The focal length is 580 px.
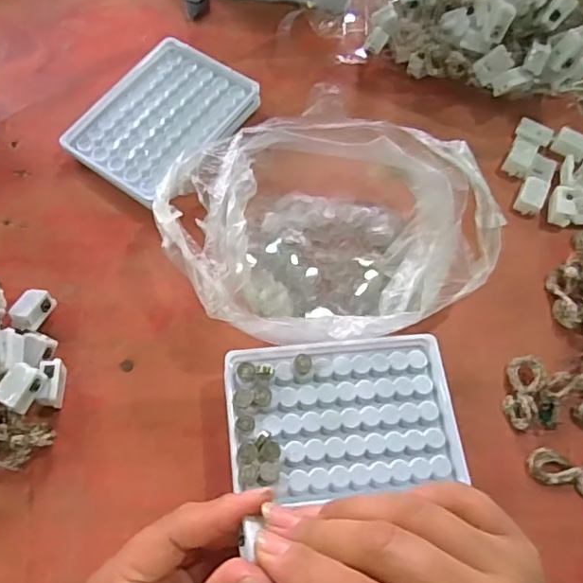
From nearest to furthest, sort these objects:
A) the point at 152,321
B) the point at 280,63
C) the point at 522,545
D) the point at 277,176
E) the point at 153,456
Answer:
1. the point at 522,545
2. the point at 153,456
3. the point at 152,321
4. the point at 277,176
5. the point at 280,63

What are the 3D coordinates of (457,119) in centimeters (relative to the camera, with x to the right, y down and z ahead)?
(13.3, -13.8, 48.4)

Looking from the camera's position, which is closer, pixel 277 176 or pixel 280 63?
pixel 277 176

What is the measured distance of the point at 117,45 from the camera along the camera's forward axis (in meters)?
0.488

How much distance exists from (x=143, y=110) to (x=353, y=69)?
180mm

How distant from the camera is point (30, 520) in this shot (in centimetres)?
32.9

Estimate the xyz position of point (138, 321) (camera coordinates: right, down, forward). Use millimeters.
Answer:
(-105, 21, 391)

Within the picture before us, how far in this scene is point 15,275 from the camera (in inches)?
15.61

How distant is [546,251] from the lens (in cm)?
43.6

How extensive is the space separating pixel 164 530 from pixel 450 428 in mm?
177

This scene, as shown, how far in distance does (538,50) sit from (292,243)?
23.5 centimetres

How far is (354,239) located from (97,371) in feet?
0.658

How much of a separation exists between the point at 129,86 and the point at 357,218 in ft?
0.683

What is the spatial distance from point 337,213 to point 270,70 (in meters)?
0.149

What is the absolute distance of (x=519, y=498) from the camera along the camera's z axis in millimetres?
359

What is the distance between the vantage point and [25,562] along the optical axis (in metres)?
0.318

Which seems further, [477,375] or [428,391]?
[477,375]

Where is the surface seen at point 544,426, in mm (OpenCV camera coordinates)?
(160, 86, 378)

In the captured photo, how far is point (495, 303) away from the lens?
41.6 cm

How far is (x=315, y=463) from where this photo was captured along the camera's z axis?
0.328m

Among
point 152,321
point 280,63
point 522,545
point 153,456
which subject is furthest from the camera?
point 280,63

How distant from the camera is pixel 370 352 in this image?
0.359 metres

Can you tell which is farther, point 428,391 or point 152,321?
point 152,321
